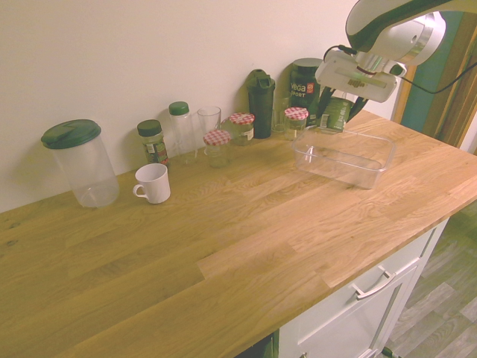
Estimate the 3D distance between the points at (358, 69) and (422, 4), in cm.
26.7
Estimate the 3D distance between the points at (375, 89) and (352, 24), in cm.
23.7
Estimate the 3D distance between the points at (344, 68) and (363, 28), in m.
0.178
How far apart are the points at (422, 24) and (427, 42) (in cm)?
3.3
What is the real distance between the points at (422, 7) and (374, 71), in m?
0.268
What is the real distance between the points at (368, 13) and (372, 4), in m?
0.013
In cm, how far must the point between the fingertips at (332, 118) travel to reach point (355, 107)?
6.8
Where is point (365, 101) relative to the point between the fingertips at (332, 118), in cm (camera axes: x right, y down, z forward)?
6.9, -3.3, -5.6
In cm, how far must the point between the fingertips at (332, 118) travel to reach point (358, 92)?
10.1
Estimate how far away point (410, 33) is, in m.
0.516
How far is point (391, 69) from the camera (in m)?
0.669
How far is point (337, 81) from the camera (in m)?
0.711
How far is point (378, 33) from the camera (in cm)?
50.9
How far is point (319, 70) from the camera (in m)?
0.706
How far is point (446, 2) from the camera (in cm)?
39.6
